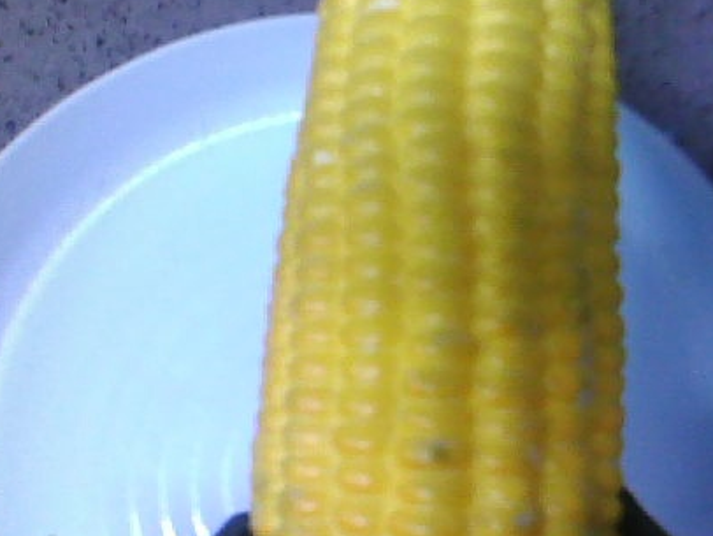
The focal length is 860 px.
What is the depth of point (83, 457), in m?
0.184
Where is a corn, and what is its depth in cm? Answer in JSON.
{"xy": [438, 449], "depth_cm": 8.9}
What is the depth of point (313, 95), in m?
0.108
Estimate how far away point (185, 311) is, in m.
0.185
